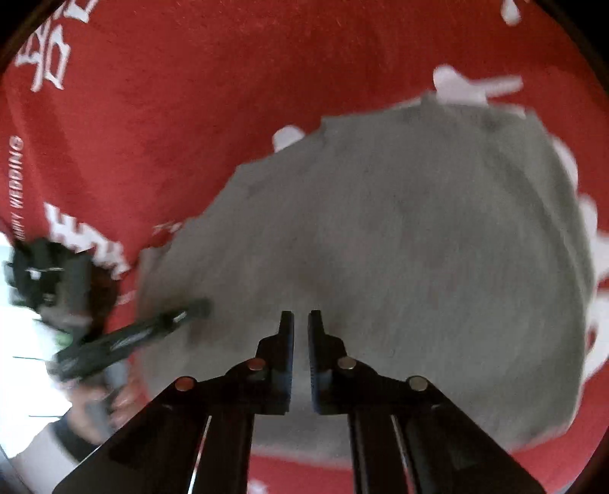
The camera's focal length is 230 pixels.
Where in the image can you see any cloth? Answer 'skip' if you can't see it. column 400, row 228
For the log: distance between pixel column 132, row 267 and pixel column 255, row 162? They're about 379 mm apart.
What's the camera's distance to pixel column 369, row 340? Depth: 140 mm.
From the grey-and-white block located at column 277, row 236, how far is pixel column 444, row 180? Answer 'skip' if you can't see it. skip
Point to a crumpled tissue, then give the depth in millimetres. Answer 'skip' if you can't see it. skip
